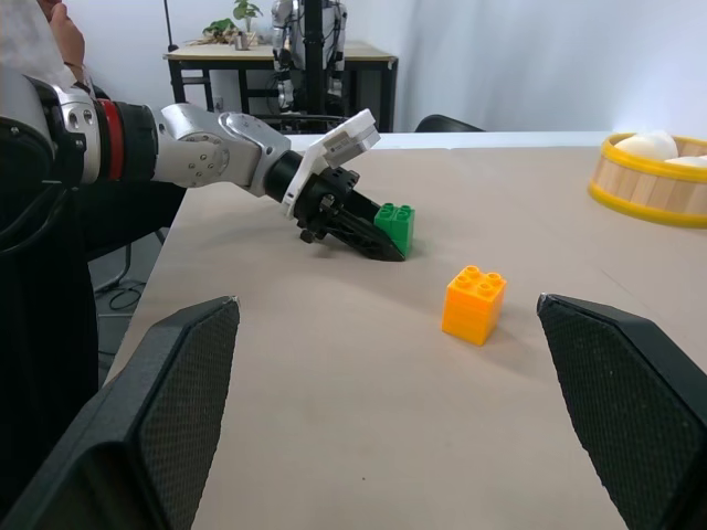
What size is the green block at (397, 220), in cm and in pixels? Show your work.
True size ≈ 3.7 cm
Opposite edges: (383, 205), (412, 236)
Size in pixels = √((412 - 383)² + (236 - 205)²) = 42 px
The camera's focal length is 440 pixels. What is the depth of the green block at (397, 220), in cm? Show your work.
Depth = focal length · true size / size in pixels = 440 · 3.7 / 42 = 38.8 cm
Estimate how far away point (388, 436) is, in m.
0.226
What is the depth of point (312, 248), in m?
0.401
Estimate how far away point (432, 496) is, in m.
0.198
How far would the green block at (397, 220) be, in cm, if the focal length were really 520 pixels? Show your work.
Depth = focal length · true size / size in pixels = 520 · 3.7 / 42 = 45.8 cm
